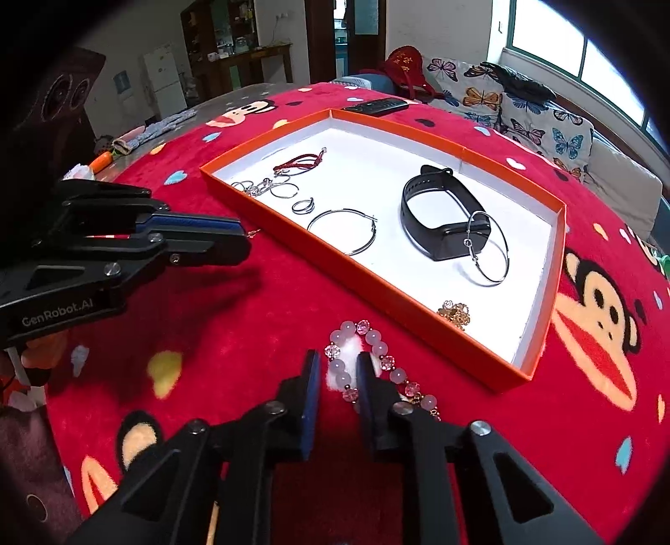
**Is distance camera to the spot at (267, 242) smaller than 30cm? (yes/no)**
yes

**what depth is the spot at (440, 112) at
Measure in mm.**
350mm.

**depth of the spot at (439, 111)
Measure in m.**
It's roughly 0.353m from the lens.

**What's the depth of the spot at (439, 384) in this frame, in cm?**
It's about 11.8cm away.

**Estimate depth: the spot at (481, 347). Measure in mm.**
96mm.

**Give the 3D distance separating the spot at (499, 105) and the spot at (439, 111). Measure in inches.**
My estimate is 48.9in.

